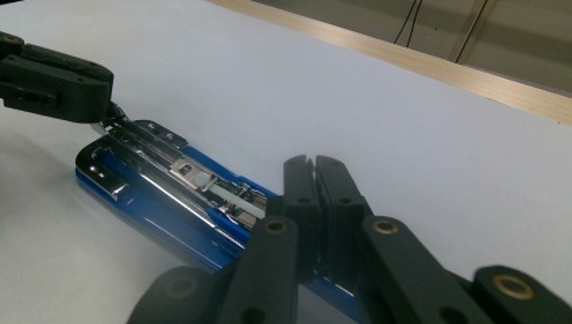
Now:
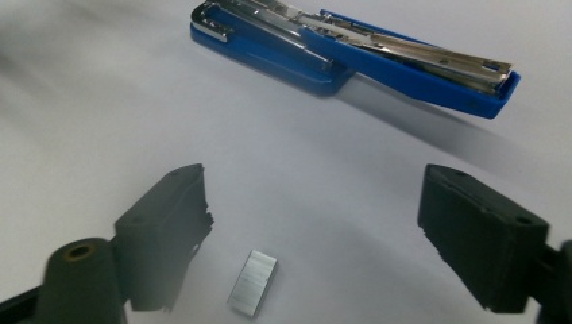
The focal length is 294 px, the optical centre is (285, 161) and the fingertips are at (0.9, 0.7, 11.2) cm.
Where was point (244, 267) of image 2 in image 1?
out of view
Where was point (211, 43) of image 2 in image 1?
[98, 195]
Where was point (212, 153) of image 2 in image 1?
out of view
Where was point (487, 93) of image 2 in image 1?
out of view
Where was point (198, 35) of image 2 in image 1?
[84, 183]
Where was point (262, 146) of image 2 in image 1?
out of view
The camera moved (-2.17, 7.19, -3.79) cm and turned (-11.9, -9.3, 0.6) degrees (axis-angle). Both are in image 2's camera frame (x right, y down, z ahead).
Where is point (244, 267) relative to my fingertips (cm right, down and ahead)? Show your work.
In image 1: out of view, so can't triangulate
Depth ≈ 13.0 cm
Right of the camera = (x − centre x) × depth / focal length = (244 − 285) × 13.0 / 294 = -1.8 cm
Down from the camera = (y − centre y) × depth / focal length = (267 − 161) × 13.0 / 294 = 4.7 cm
Offset = (right, down, depth) − fingertips = (-1.8, 4.7, 13.0) − (0.9, 0.7, 11.2) = (-2.7, 4.0, 1.8) cm
If I closed now, would that point be between the fingertips? no
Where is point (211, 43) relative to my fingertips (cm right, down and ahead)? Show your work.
In image 1: (98, 195)
Lens distortion: small
With the camera's turn undone = (98, 195) rotated by (11.9, 9.3, -0.6) degrees = (160, 135)
Shift in y = 135 − 43 = 92 px
Pixels from centre = 135 − 161 = -26 px
Depth = (focal length × move down − pixels from centre × move ahead) / shift = (294 × 7.19 − (-26) × (-3.79)) / 92 = (2113.86 − 98.54) / 92 = 2015.32 / 92 = 21.9 cm
Right of the camera = (x − centre x) × depth / focal length = (211 − 285) × 21.9 / 294 = -5.5 cm
Down from the camera = (y − centre y) × depth / focal length = (43 − 161) × 21.9 / 294 = -8.8 cm
Offset = (right, down, depth) − fingertips = (-5.5, -8.8, 21.9) − (0.9, 0.7, 11.2) = (-6.4, -9.5, 10.7) cm
If I closed now, would that point be between the fingertips? no
